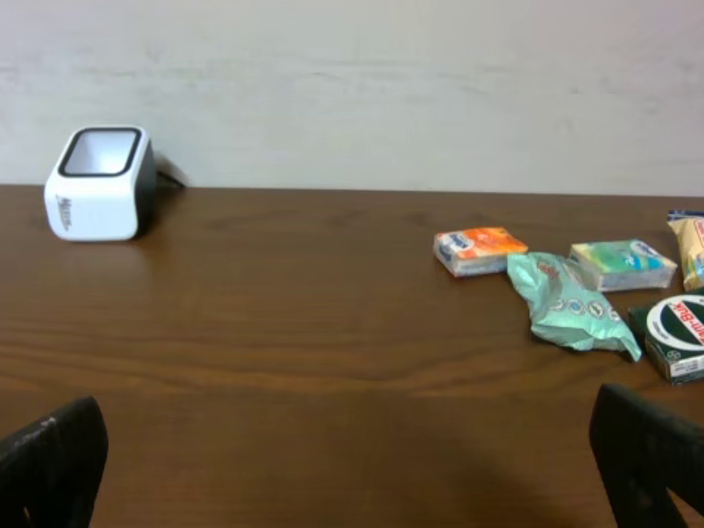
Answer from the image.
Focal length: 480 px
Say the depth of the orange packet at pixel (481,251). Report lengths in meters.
approximately 0.442 meters
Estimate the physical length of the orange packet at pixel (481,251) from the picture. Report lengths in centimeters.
approximately 8.4 centimeters
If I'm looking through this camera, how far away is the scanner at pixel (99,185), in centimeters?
approximately 44.9 centimeters
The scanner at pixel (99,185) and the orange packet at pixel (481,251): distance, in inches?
approximately 14.4 inches
